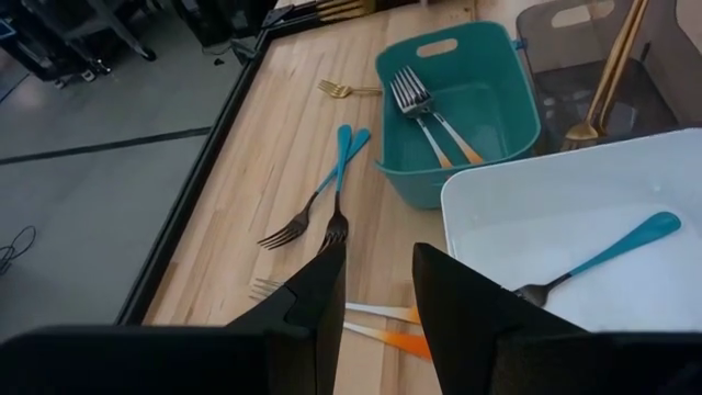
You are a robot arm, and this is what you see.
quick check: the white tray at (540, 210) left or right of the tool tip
Right
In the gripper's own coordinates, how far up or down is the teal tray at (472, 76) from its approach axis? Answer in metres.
Up: 0.051 metres
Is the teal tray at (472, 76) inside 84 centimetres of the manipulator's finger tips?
Yes
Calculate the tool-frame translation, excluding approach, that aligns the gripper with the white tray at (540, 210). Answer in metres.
Right: 0.156 metres, down: 0.060 metres
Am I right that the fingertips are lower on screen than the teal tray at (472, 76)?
Yes
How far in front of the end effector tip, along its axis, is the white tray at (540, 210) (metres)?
0.198 metres
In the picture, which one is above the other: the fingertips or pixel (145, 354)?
The fingertips
